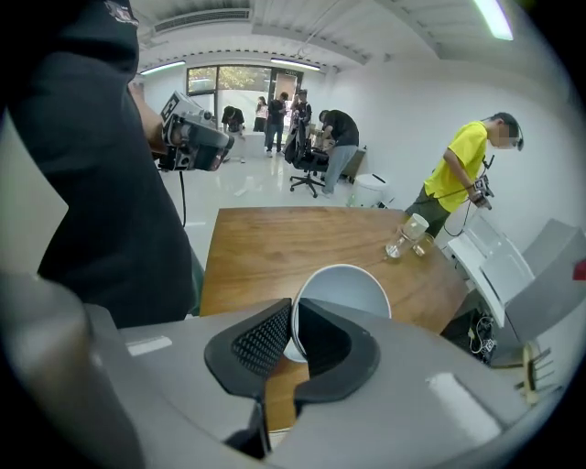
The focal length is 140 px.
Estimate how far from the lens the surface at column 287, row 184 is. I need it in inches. 91.9
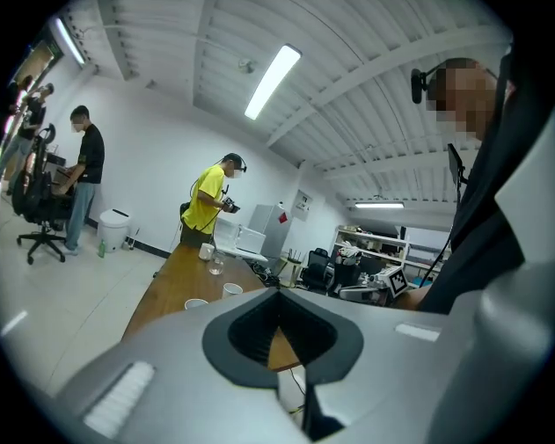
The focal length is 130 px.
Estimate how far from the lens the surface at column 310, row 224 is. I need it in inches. 122.4
